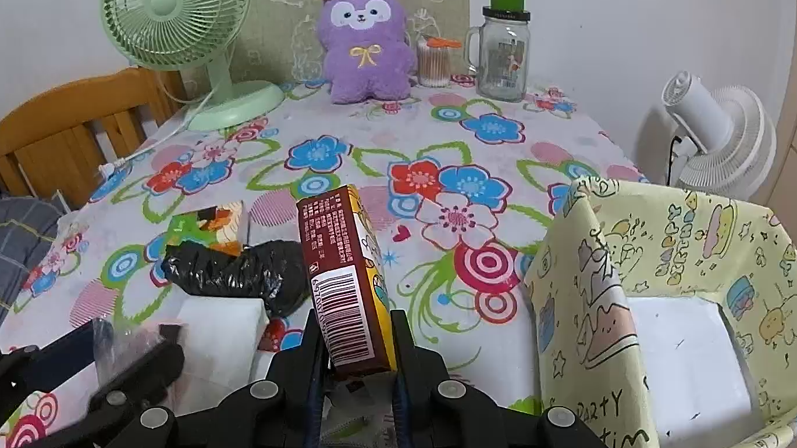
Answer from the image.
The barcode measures 0.013 metres across.
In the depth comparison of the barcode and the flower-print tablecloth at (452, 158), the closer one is the barcode.
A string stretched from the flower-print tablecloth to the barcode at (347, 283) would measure 0.298 metres.
